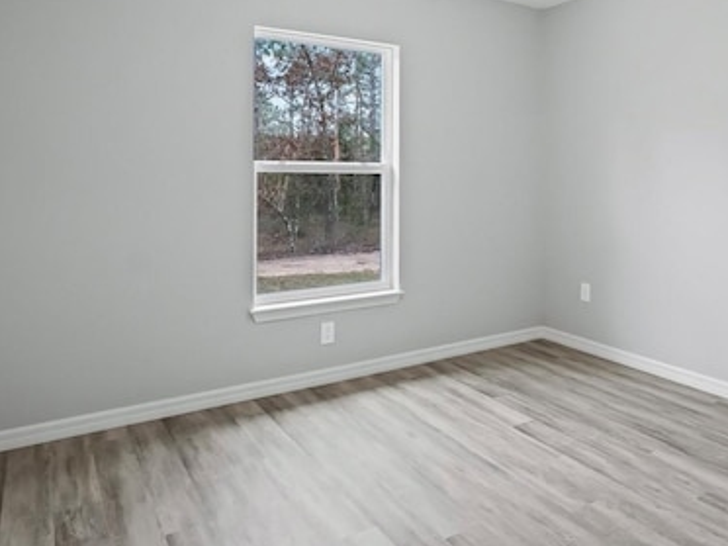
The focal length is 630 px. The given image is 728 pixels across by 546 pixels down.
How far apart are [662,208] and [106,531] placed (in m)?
3.21

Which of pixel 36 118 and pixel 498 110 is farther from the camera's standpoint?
pixel 498 110

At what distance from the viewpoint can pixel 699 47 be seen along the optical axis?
130 inches

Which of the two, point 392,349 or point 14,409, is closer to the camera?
point 14,409

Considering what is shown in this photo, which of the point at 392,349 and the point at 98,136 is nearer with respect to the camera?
the point at 98,136

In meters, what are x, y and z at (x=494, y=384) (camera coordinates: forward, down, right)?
(3.79, 0.66, 0.79)

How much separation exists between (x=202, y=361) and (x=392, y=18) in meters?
2.32

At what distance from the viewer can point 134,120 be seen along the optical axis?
3.32m

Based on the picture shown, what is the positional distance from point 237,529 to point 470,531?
0.82m

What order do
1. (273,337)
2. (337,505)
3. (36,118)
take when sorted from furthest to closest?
(273,337) > (36,118) > (337,505)

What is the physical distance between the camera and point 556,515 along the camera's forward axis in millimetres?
2345

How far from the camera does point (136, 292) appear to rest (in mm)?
3432

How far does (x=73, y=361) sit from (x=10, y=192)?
834mm

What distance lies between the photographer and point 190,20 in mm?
3375

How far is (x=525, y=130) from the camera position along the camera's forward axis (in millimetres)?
4512

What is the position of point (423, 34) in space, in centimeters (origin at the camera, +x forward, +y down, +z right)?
(402, -158, 40)

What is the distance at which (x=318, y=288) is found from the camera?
402 centimetres

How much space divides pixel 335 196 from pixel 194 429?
1.51 metres

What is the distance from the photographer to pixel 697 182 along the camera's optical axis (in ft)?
11.2

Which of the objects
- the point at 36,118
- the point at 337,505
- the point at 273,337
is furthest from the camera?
the point at 273,337

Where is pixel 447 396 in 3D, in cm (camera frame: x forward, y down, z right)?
(363, 69, 49)

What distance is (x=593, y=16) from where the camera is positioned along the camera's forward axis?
3985 mm

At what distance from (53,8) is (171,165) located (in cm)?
87
